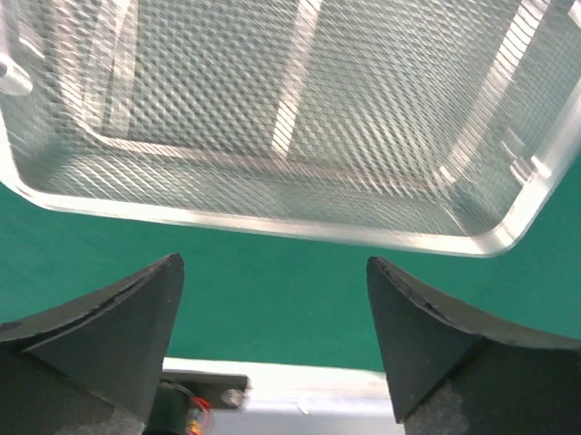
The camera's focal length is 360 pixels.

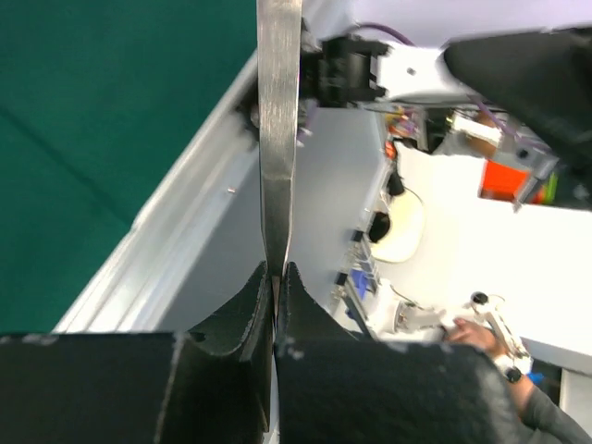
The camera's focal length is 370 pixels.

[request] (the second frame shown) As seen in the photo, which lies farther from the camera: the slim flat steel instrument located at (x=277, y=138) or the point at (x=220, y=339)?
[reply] slim flat steel instrument located at (x=277, y=138)
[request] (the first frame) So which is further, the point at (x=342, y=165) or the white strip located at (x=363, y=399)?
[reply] white strip located at (x=363, y=399)
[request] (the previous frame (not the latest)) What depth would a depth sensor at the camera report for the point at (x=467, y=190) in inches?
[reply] 12.4
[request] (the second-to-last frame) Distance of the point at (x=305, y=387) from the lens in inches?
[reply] 18.7
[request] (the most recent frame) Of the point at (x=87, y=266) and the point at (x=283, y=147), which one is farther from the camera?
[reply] point at (x=87, y=266)
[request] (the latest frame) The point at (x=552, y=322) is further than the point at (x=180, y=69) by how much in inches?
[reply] 60.1
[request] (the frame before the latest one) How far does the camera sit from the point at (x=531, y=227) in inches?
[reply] 13.8
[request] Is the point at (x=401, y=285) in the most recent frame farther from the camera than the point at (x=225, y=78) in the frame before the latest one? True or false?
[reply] true
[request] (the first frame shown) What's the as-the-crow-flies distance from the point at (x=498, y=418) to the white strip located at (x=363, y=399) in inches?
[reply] 19.7
